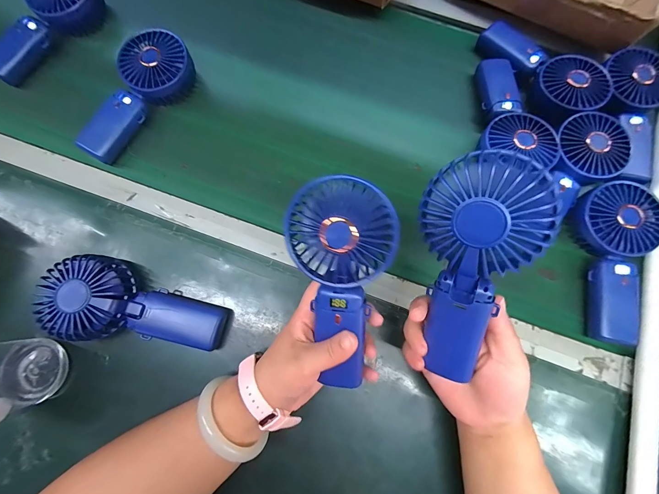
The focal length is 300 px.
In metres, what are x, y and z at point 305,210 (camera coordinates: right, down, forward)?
(-0.021, -0.032, 0.259)

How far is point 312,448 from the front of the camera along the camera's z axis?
0.314m

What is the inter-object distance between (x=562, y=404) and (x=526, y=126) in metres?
0.320

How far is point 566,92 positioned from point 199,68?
0.485 meters

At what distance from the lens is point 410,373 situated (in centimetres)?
33.1

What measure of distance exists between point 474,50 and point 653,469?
21.05 inches

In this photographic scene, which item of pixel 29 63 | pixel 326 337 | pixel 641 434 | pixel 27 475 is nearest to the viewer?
pixel 326 337

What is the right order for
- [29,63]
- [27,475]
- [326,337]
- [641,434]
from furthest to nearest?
[29,63], [641,434], [27,475], [326,337]

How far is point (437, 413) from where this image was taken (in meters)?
0.321

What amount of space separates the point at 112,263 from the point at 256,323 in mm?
160

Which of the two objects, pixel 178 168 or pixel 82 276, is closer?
pixel 82 276

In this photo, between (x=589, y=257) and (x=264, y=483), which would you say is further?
(x=589, y=257)

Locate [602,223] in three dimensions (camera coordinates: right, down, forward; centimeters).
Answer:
(31.5, -2.7, 36.1)

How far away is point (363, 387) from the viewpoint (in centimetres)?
32.8

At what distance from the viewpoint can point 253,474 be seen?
30.5 cm

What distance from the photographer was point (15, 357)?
29.0cm

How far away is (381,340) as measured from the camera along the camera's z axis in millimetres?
340

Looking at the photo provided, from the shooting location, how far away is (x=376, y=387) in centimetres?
32.8

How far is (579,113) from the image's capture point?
1.248 ft

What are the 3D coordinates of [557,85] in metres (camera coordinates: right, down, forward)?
(0.294, -0.209, 0.398)

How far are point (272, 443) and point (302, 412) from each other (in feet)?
0.137

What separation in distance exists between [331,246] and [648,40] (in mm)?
600
